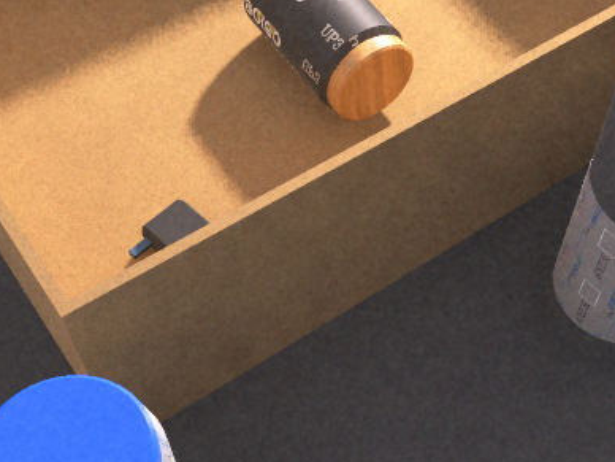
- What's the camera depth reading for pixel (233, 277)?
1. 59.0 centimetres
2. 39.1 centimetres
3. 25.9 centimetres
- 1
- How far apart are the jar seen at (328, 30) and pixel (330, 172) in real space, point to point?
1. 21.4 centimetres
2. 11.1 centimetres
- 1
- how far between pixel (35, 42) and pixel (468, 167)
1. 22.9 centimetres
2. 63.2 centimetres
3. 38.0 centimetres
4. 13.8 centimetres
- 3
